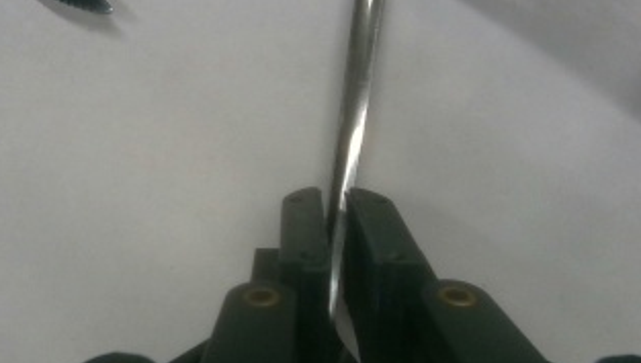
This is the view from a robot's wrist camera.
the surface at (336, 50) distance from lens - 13 cm
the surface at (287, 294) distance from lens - 7 cm
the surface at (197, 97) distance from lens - 13 cm
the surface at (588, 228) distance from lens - 12 cm
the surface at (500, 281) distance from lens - 11 cm
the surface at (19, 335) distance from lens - 11 cm
